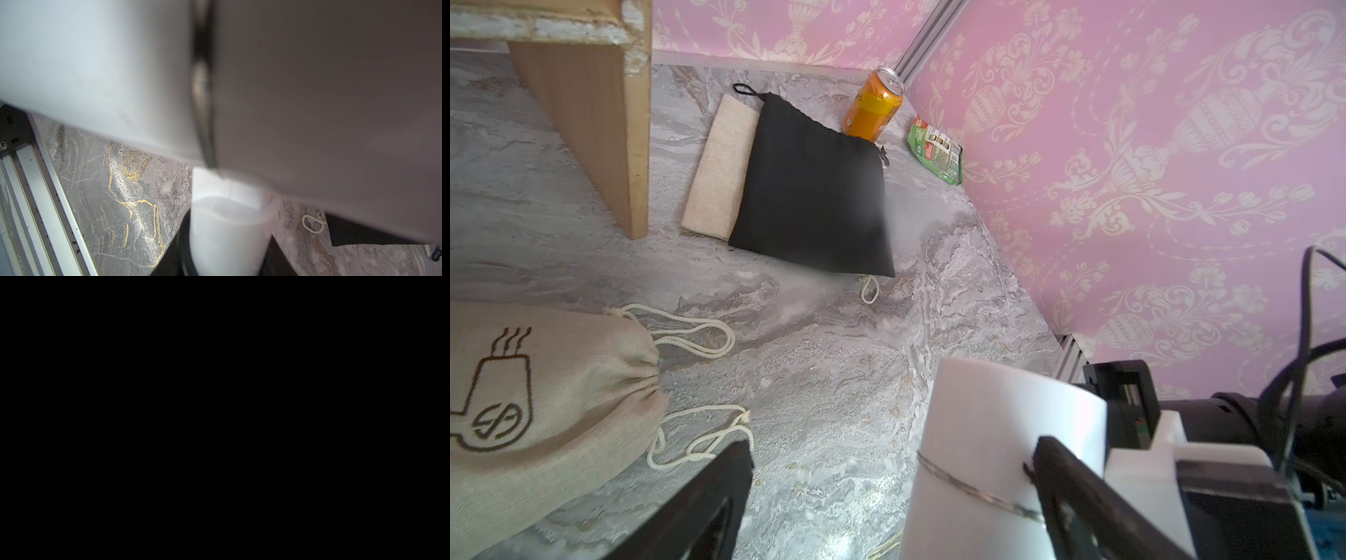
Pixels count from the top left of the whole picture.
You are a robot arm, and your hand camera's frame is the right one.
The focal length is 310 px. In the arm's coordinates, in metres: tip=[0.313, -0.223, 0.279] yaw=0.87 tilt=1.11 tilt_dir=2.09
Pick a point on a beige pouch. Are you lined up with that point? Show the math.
Beige pouch: pixel (524, 401)
Where the gripper would land if it went straight down: (724, 467)
Error right in the image ≈ -0.129 m
Error up in the image ≈ 0.029 m
Image right, in the arm's axes = (cos(yaw), sin(yaw)) = (cos(0.87), sin(0.87)) = (0.645, 0.764)
Image up, in the arm's axes = (-sin(yaw), cos(yaw)) = (-0.764, 0.645)
Move = error right × image right + error up × image up = -0.129 × (0.645, 0.764) + 0.029 × (-0.764, 0.645) = (-0.105, -0.080) m
New position = tip + move = (0.313, -0.223) + (-0.105, -0.080) = (0.208, -0.303) m
Distance to move = √((-0.105)² + (-0.080)²) = 0.132 m
Lined up (within 0.02 m)? 0.132 ≥ 0.02, so no
